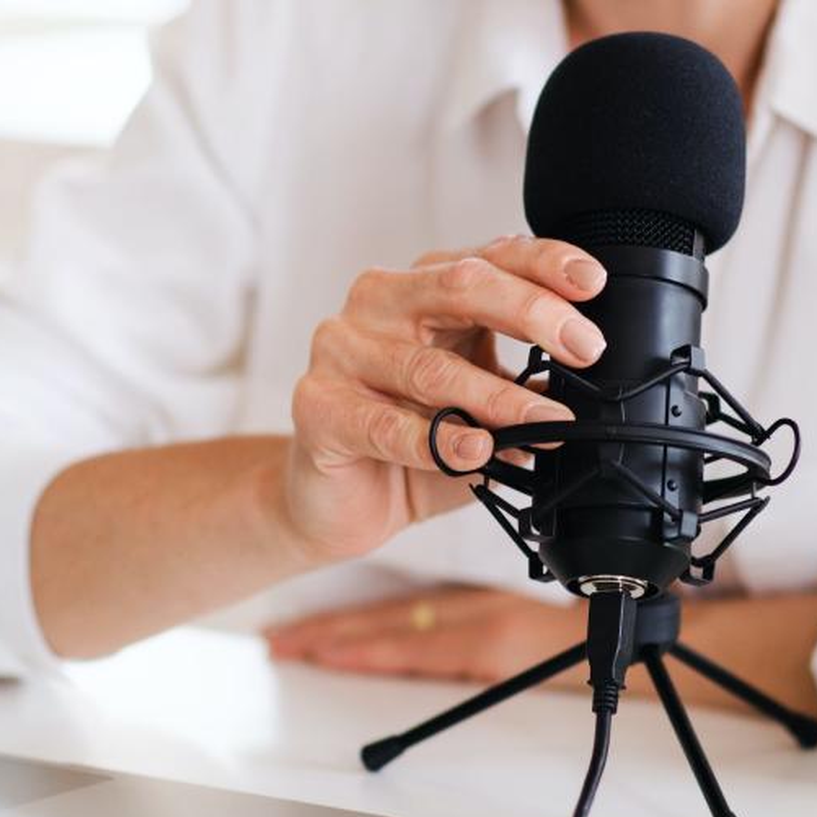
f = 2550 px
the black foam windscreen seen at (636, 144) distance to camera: 0.753 m
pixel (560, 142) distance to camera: 0.772 m
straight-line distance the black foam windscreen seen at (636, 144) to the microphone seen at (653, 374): 0.070 m
